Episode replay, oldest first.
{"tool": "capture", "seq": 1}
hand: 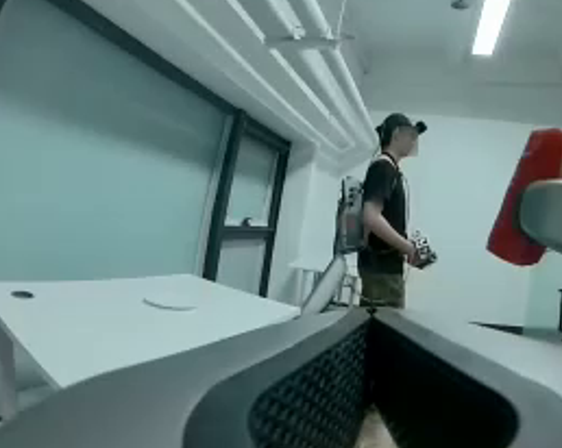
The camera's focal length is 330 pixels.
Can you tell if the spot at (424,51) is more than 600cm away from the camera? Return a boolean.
false

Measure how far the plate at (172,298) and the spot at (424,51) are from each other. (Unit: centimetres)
around 373cm

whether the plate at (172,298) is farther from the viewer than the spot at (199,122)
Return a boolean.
false

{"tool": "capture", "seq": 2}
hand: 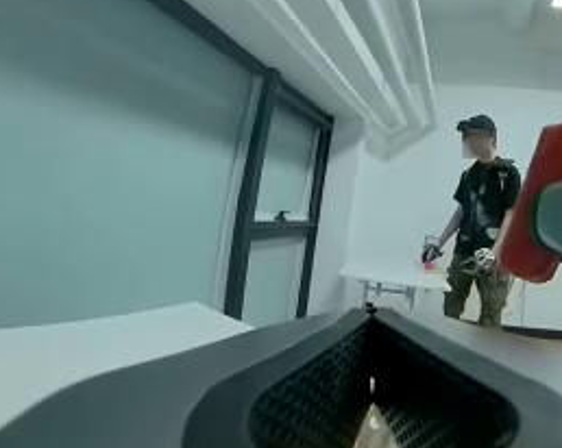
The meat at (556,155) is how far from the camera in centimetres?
around 9cm

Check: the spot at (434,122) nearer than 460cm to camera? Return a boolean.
true

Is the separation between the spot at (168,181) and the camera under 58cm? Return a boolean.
false

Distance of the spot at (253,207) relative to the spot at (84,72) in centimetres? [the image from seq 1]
around 180cm

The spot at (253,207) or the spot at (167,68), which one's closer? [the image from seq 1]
the spot at (167,68)

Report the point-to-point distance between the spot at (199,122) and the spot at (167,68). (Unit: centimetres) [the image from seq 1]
around 46cm

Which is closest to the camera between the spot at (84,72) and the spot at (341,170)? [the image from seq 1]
the spot at (84,72)

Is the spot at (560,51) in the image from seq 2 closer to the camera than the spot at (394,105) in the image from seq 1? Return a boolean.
true

